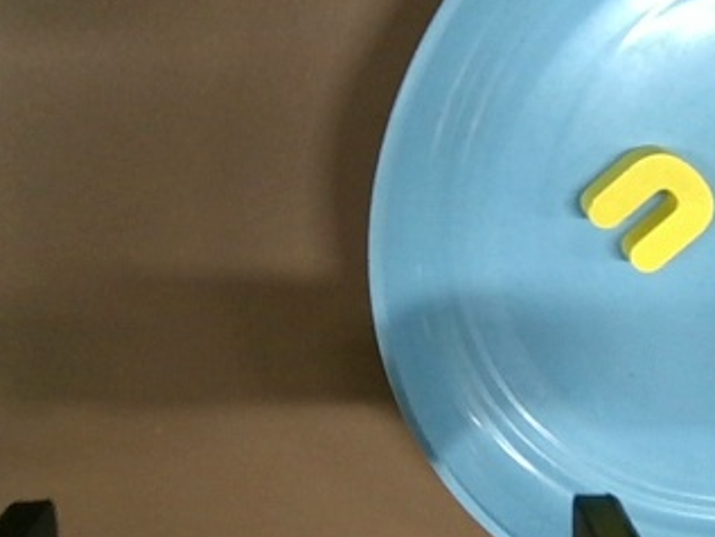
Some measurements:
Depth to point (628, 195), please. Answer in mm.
It's 187 millimetres away.
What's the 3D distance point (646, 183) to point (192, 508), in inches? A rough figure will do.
About 5 inches.
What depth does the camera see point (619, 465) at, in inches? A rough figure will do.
Point (619, 465) sits about 9 inches away.
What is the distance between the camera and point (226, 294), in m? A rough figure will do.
Its depth is about 0.21 metres.
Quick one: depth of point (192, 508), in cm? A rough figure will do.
About 23 centimetres from the camera.
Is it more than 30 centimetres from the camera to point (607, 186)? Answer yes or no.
no
